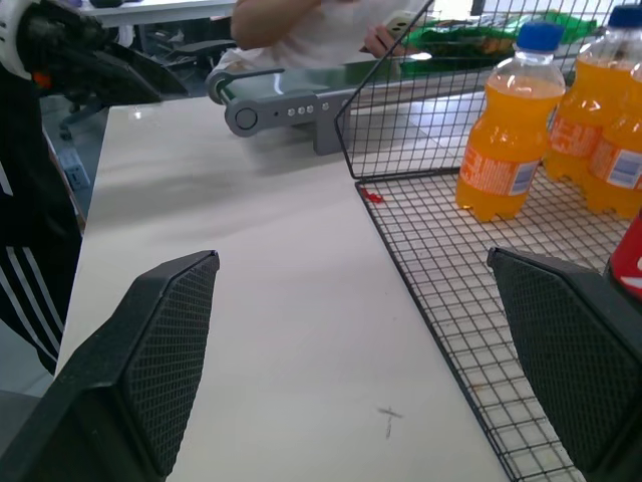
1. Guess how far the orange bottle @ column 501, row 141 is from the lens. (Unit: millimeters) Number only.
312
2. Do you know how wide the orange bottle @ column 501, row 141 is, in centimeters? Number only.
5.1
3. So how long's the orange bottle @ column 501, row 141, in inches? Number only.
6.3
